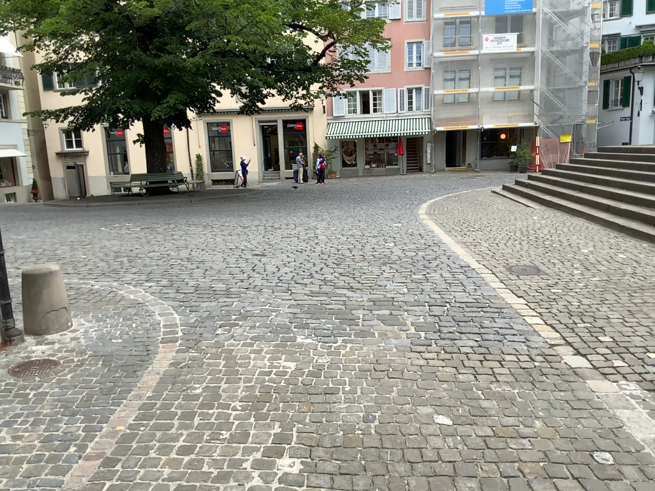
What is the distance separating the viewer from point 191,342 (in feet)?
12.5

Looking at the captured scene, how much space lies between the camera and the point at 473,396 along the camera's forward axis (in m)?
3.05

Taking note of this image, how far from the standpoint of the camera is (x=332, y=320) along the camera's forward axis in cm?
438

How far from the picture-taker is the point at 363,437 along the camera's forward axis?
262cm

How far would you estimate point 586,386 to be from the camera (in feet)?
10.3

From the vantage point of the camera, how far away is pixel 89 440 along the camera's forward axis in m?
2.57

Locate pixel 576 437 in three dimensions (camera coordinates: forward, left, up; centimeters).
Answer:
(260, -121, -92)

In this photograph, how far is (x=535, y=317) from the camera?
4398mm

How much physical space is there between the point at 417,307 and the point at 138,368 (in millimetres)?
2397

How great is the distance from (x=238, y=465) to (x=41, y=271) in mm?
2367

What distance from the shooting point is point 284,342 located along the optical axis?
12.6 ft

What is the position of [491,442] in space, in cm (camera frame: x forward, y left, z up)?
(256, -80, -93)

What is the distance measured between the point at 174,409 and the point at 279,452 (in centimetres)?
72

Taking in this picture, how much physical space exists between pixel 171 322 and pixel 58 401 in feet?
4.43

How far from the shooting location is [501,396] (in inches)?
120

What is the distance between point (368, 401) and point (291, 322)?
4.67 ft

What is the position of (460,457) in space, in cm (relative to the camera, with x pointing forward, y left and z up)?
(243, -62, -95)
